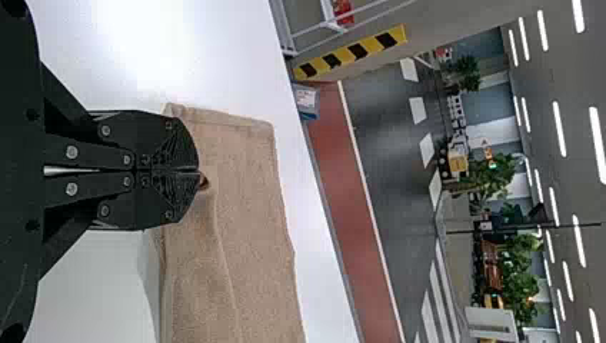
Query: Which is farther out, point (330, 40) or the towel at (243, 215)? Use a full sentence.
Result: Of point (330, 40) and the towel at (243, 215), the one sitting further away is point (330, 40).
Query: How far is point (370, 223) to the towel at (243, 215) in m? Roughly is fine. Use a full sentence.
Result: A string stretched from point (370, 223) to the towel at (243, 215) would measure 2.9 metres.
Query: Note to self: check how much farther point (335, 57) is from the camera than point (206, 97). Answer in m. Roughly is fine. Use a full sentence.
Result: In this image, point (335, 57) is behind point (206, 97) by roughly 1.7 metres.
